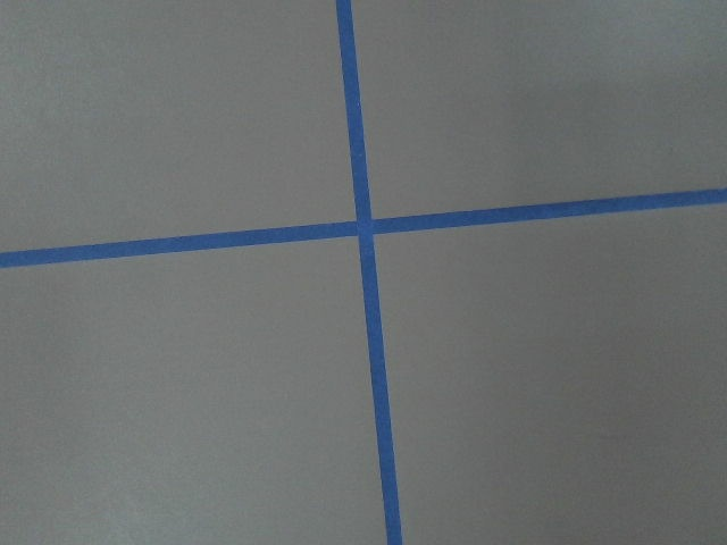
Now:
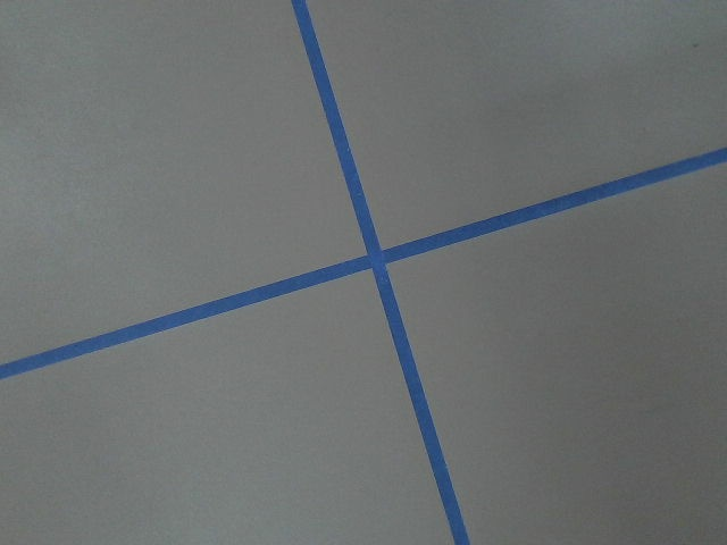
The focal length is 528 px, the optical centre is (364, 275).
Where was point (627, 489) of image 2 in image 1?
[635, 471]
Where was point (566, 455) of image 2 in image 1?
[582, 424]
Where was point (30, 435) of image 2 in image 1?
[23, 286]
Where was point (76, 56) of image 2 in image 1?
out of view
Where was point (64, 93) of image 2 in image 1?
out of view
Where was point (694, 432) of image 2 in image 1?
[720, 428]
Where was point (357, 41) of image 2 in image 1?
out of view
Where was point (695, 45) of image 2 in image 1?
out of view
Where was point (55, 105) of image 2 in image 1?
out of view
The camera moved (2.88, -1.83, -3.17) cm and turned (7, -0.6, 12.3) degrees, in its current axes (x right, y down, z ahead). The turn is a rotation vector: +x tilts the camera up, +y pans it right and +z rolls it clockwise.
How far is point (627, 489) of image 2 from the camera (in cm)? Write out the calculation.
Match in image 1: (635, 471)
Lens distortion: small
With the camera's turn undone = (635, 471) rotated by (-7, 0.6, -12.3) degrees = (700, 481)
Disparity in x = 700 - 627 = 73 px
Pixels from centre = 700 - 364 = 336 px
Depth = (focal length * move right - pixels from centre * move ahead) / disparity = (528 * 2.88 - 336 * (-3.17)) / 73 = (1520.64 - (-1065.12)) / 73 = 2585.76 / 73 = 35.4 cm
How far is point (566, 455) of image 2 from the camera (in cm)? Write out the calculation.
Match in image 1: (582, 424)
Lens distortion: small
With the camera's turn undone = (582, 424) rotated by (-7, 0.6, -12.3) degrees = (632, 443)
Disparity in x = 632 - 566 = 66 px
Pixels from centre = 632 - 364 = 268 px
Depth = (focal length * move right - pixels from centre * move ahead) / disparity = (528 * 2.88 - 268 * (-3.17)) / 66 = (1520.64 - (-849.56)) / 66 = 2370.2 / 66 = 35.9 cm
